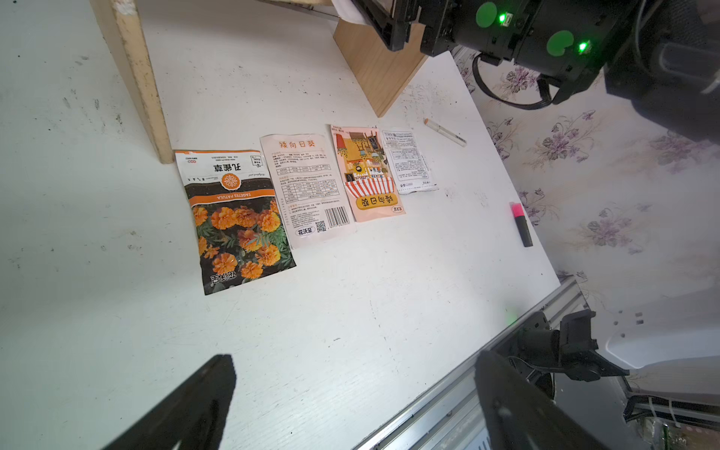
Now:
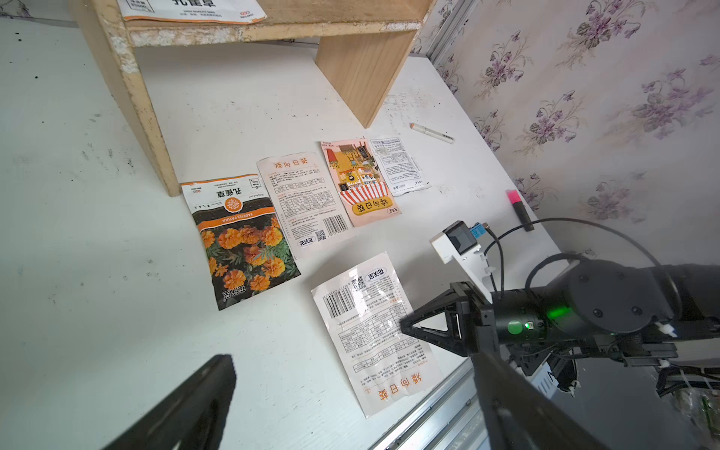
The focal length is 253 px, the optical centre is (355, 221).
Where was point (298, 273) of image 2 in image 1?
[293, 265]
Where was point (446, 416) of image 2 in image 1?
[426, 426]
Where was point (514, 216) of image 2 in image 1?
[515, 230]
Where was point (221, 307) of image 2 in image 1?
[207, 292]
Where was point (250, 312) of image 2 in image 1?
[239, 300]
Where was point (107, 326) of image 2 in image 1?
[78, 300]
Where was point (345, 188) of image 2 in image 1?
[351, 179]
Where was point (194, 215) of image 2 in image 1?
[186, 187]
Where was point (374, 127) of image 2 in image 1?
[387, 117]
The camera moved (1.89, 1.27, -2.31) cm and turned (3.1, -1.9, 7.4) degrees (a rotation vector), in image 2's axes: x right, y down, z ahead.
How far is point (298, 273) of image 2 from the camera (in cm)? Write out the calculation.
In image 1: (293, 265)
Lens distortion: small
Corrected for the turn = (293, 265) rotated by (-3.1, 1.9, -7.4) degrees = (308, 286)
Parallax in y = 286 - 273 = 13 px
Pixels from centre = 286 - 221 = 65 px
Depth = (focal length * move down - pixels from centre * move ahead) / parallax = (253 * 1.27 - 65 * (-2.31)) / 13 = (321.31 - (-150.15)) / 13 = 471.46 / 13 = 36.3 cm
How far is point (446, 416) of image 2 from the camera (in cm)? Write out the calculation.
In image 1: (426, 426)
Lens distortion: small, but non-square pixels can throw off triangulation
Depth ~ 36.7 cm
